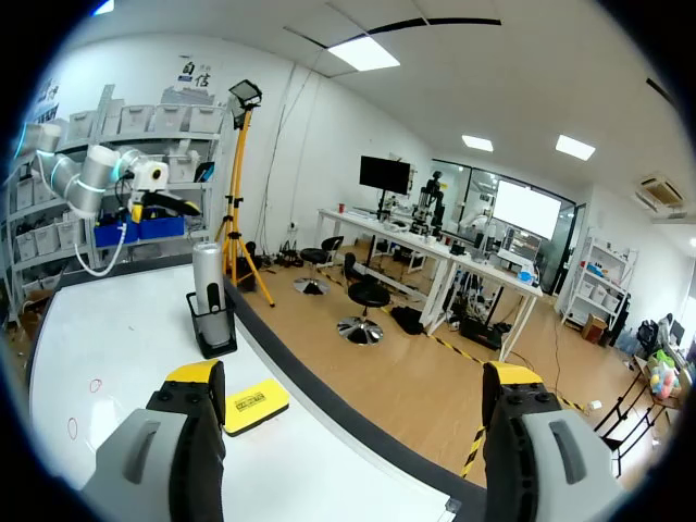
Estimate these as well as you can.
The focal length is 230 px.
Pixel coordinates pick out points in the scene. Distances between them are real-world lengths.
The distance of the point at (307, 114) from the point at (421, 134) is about 2.9 m.
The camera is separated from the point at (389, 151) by 4.0 m.
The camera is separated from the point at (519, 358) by 1.7 m.
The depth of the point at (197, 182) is 1.5 m.
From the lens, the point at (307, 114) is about 2.5 m away.
